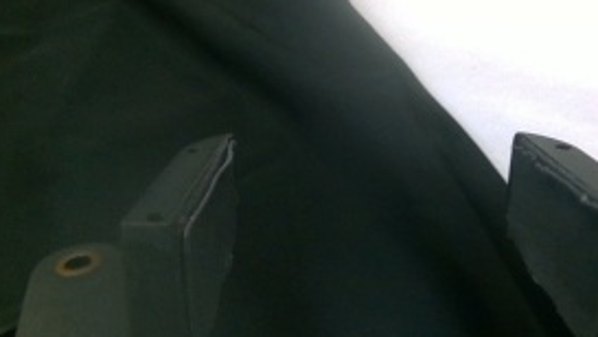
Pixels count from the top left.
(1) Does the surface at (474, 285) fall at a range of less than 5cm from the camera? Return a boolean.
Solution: false
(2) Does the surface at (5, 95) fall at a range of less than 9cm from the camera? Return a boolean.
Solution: false
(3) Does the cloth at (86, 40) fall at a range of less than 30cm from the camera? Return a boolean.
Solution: true
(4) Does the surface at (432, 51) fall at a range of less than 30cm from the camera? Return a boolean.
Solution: true
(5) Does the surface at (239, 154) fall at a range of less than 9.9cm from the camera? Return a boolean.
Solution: false
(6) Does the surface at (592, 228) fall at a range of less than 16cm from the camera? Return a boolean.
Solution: true
